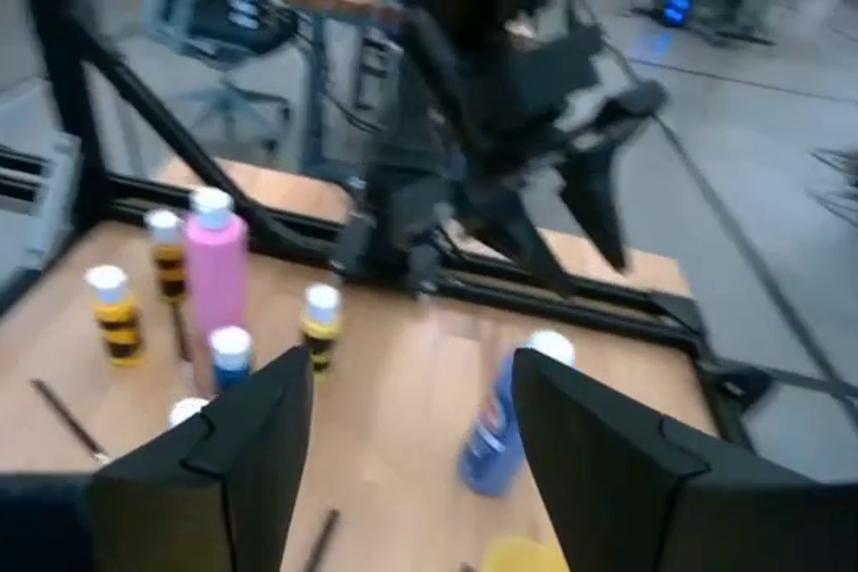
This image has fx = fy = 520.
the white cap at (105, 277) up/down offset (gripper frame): 90 millimeters down
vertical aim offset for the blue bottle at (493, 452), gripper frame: 203 millimeters down
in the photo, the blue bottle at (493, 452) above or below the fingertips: below
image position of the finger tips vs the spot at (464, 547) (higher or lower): higher
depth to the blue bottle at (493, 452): 391 millimeters
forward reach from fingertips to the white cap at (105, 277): 302 millimeters
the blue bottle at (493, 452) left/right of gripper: right
